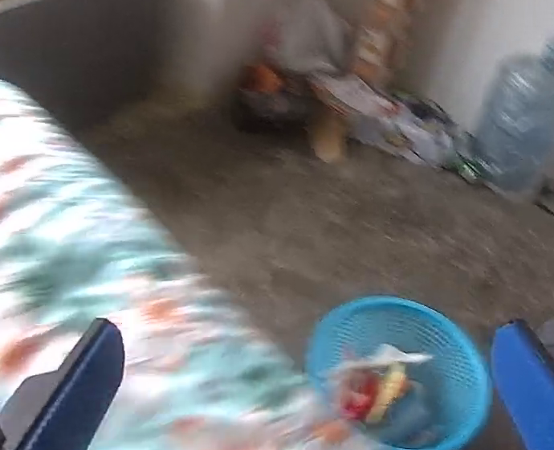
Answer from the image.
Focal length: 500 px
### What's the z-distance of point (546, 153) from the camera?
Around 52.1 inches.

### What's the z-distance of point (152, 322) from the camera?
Around 11.1 inches.

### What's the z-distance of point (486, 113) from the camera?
Around 54.6 inches.

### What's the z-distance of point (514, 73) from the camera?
Around 49.3 inches.

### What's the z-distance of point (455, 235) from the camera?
Around 47.7 inches.

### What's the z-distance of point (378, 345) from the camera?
Around 30.0 inches.

